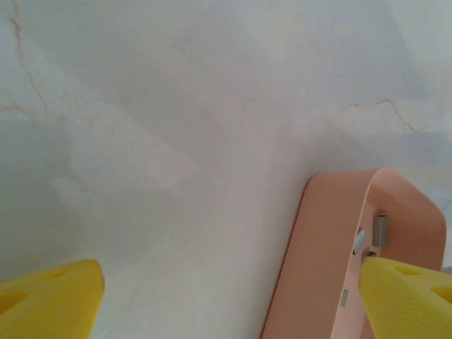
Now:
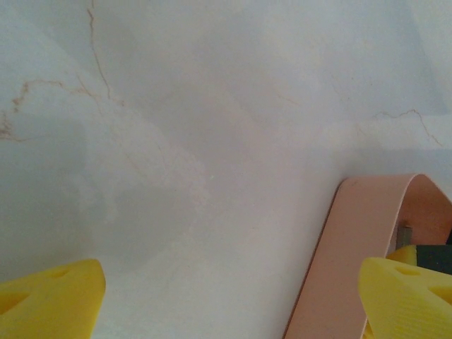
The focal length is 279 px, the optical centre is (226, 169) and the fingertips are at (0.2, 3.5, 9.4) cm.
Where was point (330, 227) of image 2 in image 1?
[300, 225]
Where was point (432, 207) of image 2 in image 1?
[404, 197]
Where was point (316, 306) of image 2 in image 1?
[291, 304]
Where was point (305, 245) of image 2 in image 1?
[277, 243]
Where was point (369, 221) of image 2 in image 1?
[338, 218]
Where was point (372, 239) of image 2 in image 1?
[341, 236]
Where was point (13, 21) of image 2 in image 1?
out of view
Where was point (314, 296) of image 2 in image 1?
[288, 294]
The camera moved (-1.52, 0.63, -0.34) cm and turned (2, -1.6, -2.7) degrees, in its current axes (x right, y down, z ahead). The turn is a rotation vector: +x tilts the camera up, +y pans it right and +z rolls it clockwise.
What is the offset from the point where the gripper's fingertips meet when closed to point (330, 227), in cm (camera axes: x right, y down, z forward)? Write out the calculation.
In image 1: (300, 225)
Lens distortion: small
With the camera's turn undone = (300, 225) rotated by (-2, 1.6, 2.7) degrees = (306, 239)
Disparity in x = 306 − 330 = -24 px
Pixels from centre = 306 − 226 = 80 px
Depth = (focal length × move right − pixels from centre × move ahead) ÷ disparity = (279 × (-1.52) − 80 × (-0.34)) ÷ (-24) = (-424.08 − (-27.2)) ÷ (-24) = -396.88 ÷ (-24) = 16.5 cm
Right of the camera = (x − centre x) × depth ÷ focal length = (330 − 226) × 16.5 ÷ 279 = 6.2 cm
Down from the camera = (y − centre y) × depth ÷ focal length = (227 − 169) × 16.5 ÷ 279 = 3.4 cm
From the fingertips = (right, down, depth) − fingertips = (6.2, 3.4, 16.5) − (0.2, 3.5, 9.4) = (6.0, -0.1, 7.1) cm
Is that point where the fingertips would close? no
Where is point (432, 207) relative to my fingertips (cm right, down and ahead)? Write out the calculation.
In image 1: (404, 197)
Lens distortion: small
With the camera's turn undone = (404, 197) rotated by (-2, 1.6, 2.7) degrees = (414, 216)
Disparity in x = 414 − 432 = -18 px
Pixels from centre = 414 − 226 = 188 px
Depth = (focal length × move right − pixels from centre × move ahead) ÷ disparity = (279 × (-1.52) − 188 × (-0.34)) ÷ (-18) = (-424.08 − (-63.92)) ÷ (-18) = -360.16 ÷ (-18) = 20.0 cm
Right of the camera ≈ 15.0 cm
Down from the camera ≈ 2.8 cm
From the fingertips = (right, down, depth) − fingertips = (15.0, 2.8, 20.0) − (0.2, 3.5, 9.4) = (14.8, -0.7, 10.6) cm
Is that point where the fingertips would close? no
